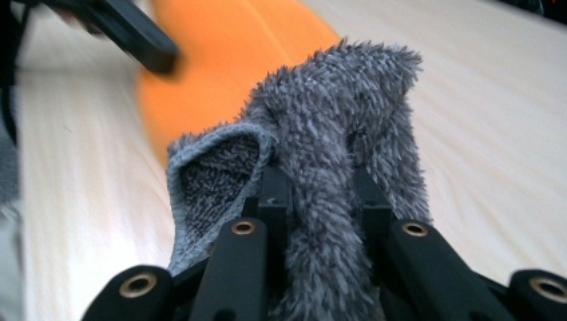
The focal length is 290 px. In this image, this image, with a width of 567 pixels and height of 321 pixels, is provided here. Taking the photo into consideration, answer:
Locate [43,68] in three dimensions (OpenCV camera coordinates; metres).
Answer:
(-0.234, -0.089, 0.282)

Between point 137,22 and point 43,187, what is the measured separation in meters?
0.141

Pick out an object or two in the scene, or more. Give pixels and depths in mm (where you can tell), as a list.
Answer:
- cloth [334,134]: 85 mm
- orange toy [221,60]

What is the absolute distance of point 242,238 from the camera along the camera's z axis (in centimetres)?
6.4

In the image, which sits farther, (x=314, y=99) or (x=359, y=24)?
(x=359, y=24)

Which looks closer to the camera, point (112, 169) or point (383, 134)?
point (383, 134)

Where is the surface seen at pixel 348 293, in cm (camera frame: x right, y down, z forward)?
(1.5, 3.0, 6.6)

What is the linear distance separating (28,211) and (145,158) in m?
0.073

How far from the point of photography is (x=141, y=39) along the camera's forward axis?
122 mm

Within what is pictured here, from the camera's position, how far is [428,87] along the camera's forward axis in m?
0.279

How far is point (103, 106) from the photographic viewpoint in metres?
0.247

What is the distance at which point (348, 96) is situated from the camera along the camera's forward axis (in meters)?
0.088

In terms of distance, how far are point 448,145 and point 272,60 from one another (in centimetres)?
17.3

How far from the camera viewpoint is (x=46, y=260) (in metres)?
0.159

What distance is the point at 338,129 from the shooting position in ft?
0.281

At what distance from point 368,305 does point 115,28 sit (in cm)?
14.3

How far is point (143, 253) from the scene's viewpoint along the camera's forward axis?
0.162 meters

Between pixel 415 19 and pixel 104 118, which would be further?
pixel 415 19
